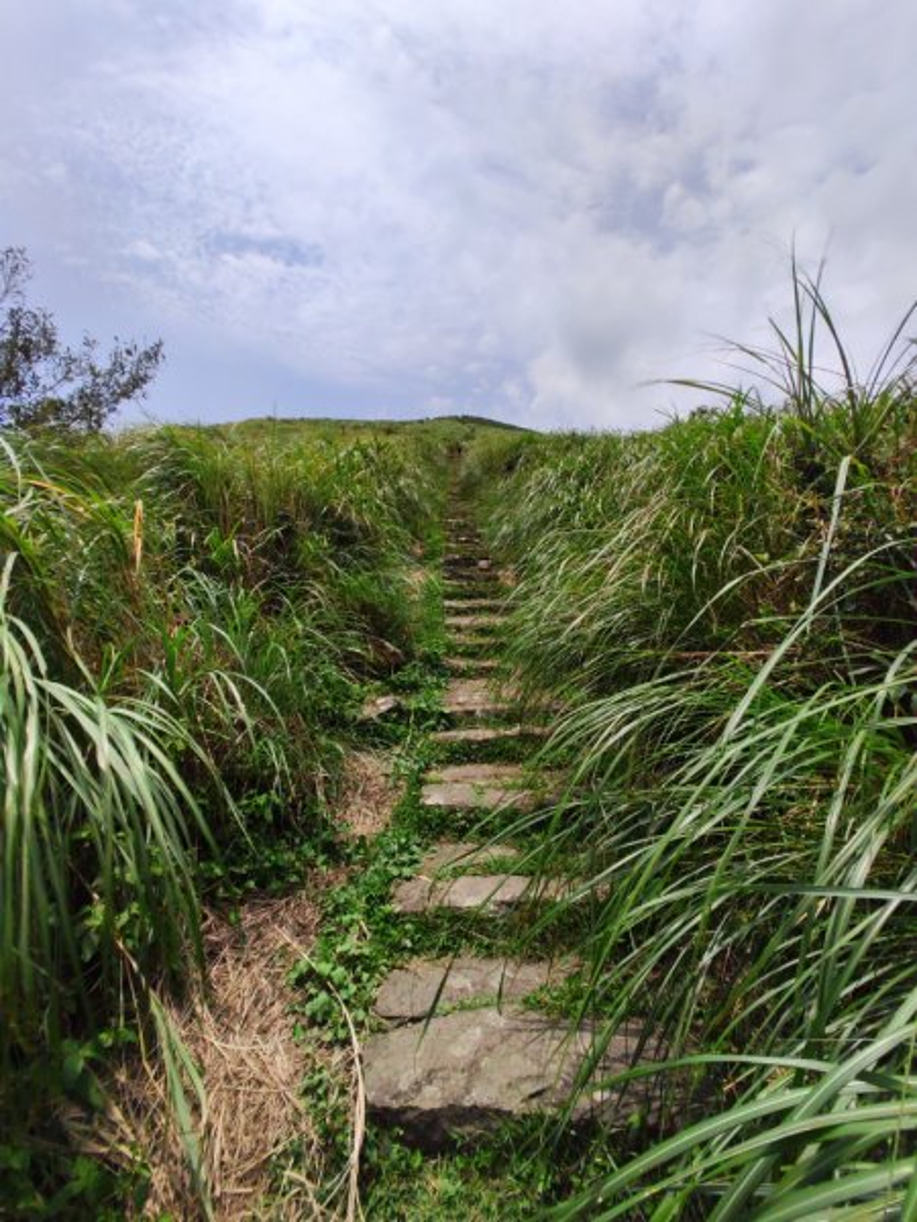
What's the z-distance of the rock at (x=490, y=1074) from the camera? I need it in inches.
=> roughly 62.4 inches
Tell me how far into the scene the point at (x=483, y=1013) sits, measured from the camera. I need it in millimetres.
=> roughly 1734 millimetres
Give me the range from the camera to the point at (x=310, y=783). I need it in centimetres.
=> roughly 237.4 centimetres
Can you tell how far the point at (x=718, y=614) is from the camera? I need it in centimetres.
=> roughly 211.1 centimetres
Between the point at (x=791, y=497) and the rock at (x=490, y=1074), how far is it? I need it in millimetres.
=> roughly 1702 millimetres
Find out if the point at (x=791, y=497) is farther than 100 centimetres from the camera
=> yes
